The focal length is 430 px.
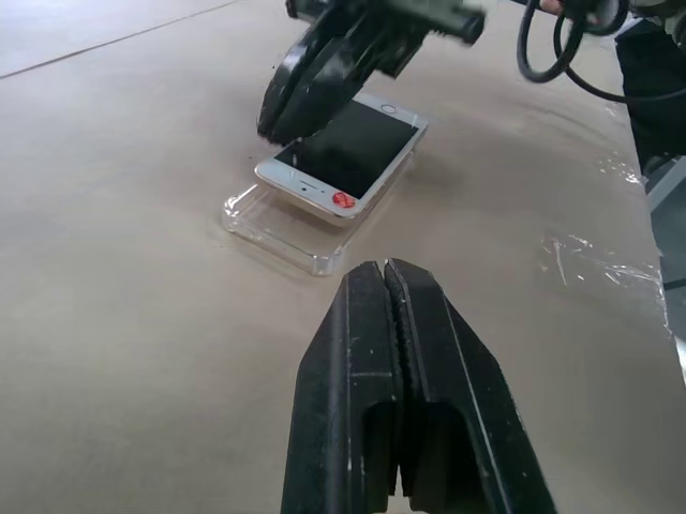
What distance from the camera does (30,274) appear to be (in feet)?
0.51

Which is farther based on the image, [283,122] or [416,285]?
[283,122]

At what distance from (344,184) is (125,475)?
14.6 cm

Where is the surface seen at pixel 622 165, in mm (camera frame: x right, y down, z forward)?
(210, -70, 316)

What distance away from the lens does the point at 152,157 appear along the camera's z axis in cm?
21.8

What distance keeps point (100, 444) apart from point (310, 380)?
9.3cm

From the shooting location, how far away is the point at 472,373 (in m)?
0.06

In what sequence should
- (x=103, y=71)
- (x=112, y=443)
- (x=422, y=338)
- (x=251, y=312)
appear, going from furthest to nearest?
(x=103, y=71) → (x=251, y=312) → (x=112, y=443) → (x=422, y=338)

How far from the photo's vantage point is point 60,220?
17.7cm

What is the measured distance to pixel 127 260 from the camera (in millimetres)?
170

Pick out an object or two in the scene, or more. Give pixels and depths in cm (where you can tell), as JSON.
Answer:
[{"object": "clear plastic phone case", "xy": [273, 220]}, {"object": "white smartphone", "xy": [349, 155], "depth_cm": 22.3}]

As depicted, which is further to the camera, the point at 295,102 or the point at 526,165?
the point at 526,165

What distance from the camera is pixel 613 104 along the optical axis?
39.5 cm

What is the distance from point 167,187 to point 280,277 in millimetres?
77

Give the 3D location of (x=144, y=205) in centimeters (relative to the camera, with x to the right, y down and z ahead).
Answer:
(-9.1, -2.5, 19.4)

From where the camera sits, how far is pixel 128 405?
0.13 metres

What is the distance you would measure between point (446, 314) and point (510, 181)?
8.79 inches

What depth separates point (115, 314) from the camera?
151 mm
